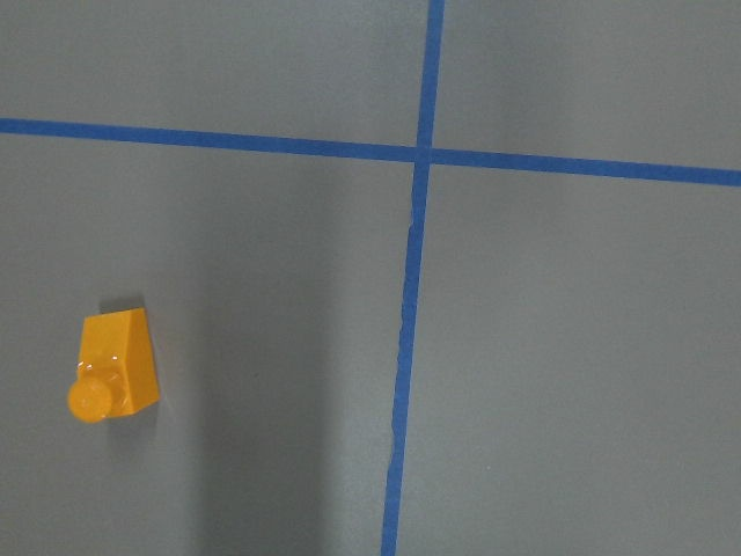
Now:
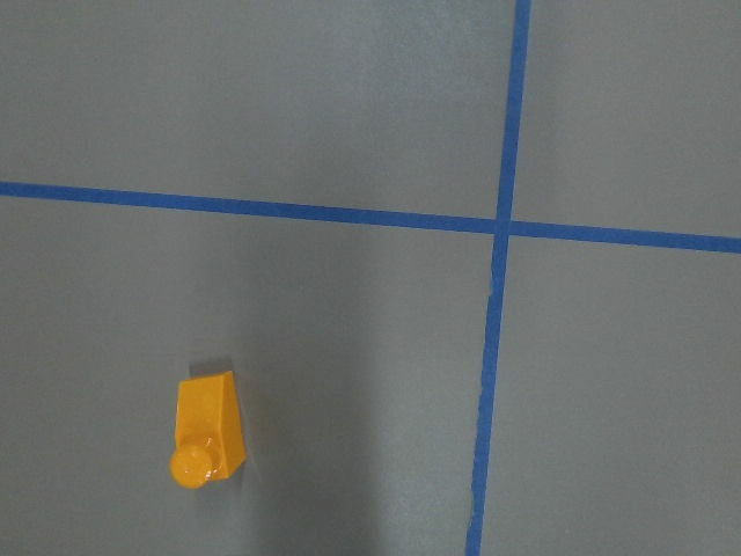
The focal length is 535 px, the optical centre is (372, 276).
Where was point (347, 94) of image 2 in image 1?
[262, 16]
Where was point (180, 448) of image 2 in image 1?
[80, 381]
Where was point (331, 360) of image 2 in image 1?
[247, 296]
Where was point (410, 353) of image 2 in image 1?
[328, 288]
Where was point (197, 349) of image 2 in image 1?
[107, 285]
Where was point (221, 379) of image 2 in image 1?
[128, 315]
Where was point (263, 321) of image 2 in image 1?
[176, 255]
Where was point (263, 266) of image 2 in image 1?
[175, 198]
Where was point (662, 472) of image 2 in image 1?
[586, 406]
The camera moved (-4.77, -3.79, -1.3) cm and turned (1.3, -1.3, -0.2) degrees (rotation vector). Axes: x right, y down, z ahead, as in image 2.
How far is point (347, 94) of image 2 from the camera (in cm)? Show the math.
In image 1: (262, 16)
Lens distortion: small
Without the rotation = (262, 16) rotated by (-1.3, 1.3, 0.2) degrees = (277, 32)
Parallax in x = 277 - 347 = -70 px
Pixels from centre = 277 - 372 = -95 px
Depth = (focal length * move right - pixels from centre * move ahead) / parallax = (535 * (-4.77) - (-95) * (-1.3)) / (-70) = (-2551.95 - 123.5) / (-70) = -2675.45 / (-70) = 38.2 cm
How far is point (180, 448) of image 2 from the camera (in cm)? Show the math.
In image 1: (80, 381)
Lens distortion: small
Without the rotation = (80, 381) rotated by (-1.3, 1.3, 0.2) degrees = (94, 391)
Parallax in x = 94 - 180 = -86 px
Pixels from centre = 94 - 372 = -278 px
Depth = (focal length * move right - pixels from centre * move ahead) / parallax = (535 * (-4.77) - (-278) * (-1.3)) / (-86) = (-2551.95 - 361.4) / (-86) = -2913.35 / (-86) = 33.9 cm
